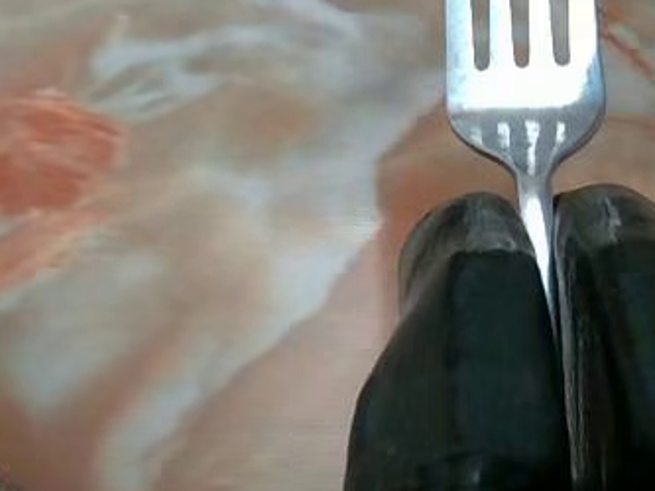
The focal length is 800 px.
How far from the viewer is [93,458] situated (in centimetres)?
15.5

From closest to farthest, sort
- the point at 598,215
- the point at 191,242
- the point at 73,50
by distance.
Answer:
the point at 598,215
the point at 191,242
the point at 73,50

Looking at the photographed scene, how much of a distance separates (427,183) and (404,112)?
0.03 meters

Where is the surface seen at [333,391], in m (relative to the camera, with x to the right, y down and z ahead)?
(0.002, 0.030, 0.163)

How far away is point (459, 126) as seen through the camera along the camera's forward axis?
0.12 metres

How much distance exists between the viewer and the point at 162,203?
0.20 meters

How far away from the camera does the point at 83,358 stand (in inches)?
6.65

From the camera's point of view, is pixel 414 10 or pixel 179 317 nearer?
pixel 179 317

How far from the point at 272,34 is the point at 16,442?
139mm

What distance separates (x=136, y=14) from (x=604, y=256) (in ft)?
0.67

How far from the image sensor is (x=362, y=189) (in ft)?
0.66

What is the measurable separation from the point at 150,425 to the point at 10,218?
0.222ft

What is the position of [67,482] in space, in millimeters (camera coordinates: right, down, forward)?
(-47, 44, 152)

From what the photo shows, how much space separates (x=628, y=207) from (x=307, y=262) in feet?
0.35

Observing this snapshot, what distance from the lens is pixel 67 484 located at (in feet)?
0.50

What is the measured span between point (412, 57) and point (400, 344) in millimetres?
180

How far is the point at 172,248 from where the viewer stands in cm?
18.8

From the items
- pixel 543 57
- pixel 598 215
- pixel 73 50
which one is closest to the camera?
pixel 598 215

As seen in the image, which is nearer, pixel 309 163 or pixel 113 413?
pixel 113 413

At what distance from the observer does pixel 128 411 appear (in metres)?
0.16

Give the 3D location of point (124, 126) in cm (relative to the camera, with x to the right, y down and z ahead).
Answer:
(-5.3, -3.1, 21.5)

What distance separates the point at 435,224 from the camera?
9.0cm

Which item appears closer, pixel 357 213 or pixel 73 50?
pixel 357 213
